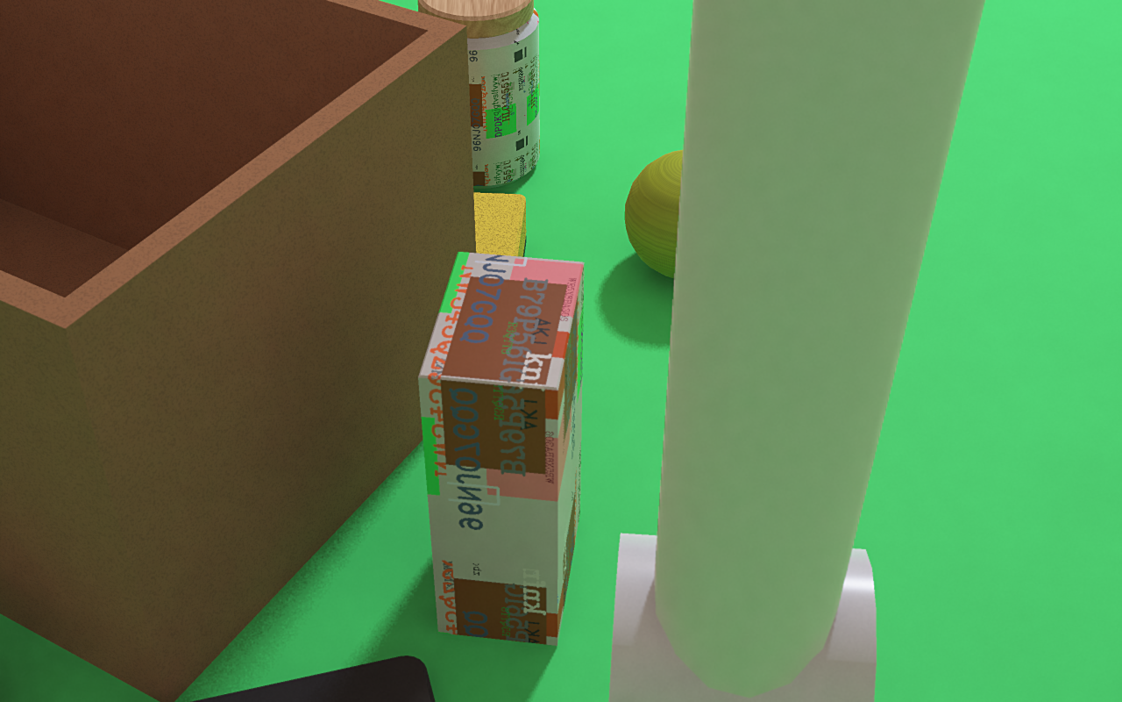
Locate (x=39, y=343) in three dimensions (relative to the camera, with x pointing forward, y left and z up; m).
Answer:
(0.541, 0.190, 0.003)

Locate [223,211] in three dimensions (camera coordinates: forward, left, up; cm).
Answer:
(58.2, 13.3, 5.5)

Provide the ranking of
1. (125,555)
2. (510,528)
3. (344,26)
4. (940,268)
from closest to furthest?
(125,555) → (510,528) → (344,26) → (940,268)

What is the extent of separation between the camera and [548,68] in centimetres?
110.6

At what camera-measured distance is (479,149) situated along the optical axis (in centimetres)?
95.7

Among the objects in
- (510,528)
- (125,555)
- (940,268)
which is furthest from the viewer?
(940,268)

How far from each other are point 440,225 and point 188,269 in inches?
7.35

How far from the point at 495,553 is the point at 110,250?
398 mm

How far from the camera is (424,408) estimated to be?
60.6 cm

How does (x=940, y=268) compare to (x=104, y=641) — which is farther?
(x=940, y=268)

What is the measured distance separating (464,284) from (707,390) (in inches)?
10.69

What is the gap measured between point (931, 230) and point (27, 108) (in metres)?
0.57

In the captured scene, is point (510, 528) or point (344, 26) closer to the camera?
point (510, 528)

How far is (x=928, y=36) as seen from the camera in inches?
11.53

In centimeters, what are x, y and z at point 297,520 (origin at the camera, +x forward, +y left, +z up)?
(71.2, 12.6, -8.1)

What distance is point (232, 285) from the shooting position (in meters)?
0.60

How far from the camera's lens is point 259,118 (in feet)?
2.59

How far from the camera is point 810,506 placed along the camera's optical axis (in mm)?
408

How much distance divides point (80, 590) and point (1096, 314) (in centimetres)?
59.3

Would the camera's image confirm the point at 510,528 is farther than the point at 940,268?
No

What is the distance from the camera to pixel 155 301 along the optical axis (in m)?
0.56

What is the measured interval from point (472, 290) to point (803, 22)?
1.181 feet

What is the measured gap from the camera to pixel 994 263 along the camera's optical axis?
0.92m
